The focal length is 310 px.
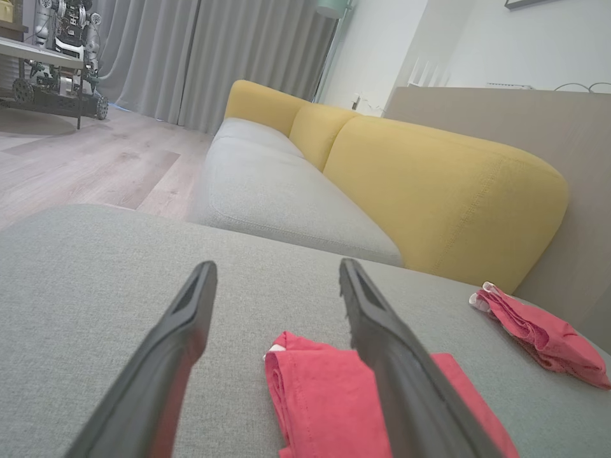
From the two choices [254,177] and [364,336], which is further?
[254,177]

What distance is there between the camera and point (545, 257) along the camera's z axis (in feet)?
2.86

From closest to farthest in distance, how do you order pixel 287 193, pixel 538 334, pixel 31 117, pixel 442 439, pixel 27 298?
pixel 442 439 → pixel 27 298 → pixel 538 334 → pixel 287 193 → pixel 31 117

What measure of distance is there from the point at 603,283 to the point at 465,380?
0.65 metres

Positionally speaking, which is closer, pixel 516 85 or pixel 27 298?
pixel 27 298

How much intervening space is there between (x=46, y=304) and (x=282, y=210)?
56.3cm

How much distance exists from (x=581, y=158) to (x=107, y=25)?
13.436 feet

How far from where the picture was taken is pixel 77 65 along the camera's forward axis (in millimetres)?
1725

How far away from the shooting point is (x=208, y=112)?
3483 mm

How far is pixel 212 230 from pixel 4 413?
0.36 m

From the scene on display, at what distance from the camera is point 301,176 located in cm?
114.3

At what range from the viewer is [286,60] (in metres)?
3.43

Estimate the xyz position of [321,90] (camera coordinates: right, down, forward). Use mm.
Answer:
(171, -1513, 3359)

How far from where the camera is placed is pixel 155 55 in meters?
3.17

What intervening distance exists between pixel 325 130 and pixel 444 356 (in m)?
1.72

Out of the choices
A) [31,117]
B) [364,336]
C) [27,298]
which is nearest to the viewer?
[364,336]

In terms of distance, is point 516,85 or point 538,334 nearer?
point 538,334

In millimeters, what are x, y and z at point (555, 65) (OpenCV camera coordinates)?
(983, -645, 1252)

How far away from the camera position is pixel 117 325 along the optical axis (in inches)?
10.65

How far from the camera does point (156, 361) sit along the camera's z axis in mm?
67

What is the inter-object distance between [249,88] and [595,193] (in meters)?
2.50

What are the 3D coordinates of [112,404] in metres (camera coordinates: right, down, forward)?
(-0.038, 0.035, 0.057)

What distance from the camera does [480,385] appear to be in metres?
0.38
